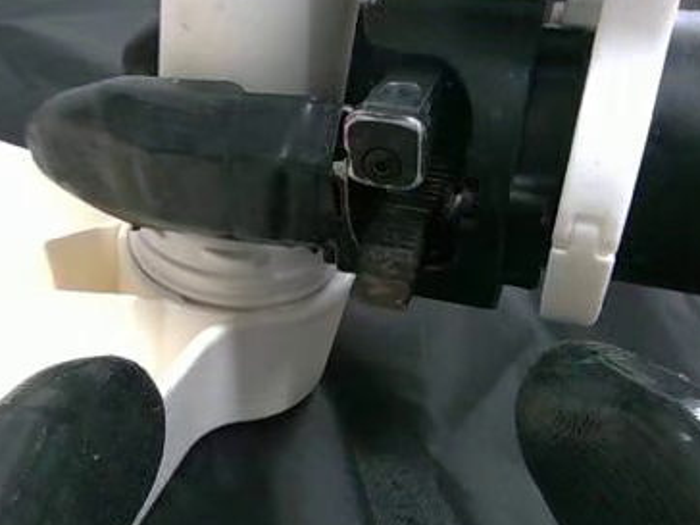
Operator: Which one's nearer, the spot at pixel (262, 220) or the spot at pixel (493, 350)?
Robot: the spot at pixel (262, 220)
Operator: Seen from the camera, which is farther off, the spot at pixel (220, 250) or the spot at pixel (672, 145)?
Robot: the spot at pixel (220, 250)
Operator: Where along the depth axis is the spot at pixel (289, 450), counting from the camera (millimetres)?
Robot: about 179 mm
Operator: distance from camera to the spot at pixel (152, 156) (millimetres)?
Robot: about 126 mm
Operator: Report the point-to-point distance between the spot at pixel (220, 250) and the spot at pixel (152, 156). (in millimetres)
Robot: about 33 mm
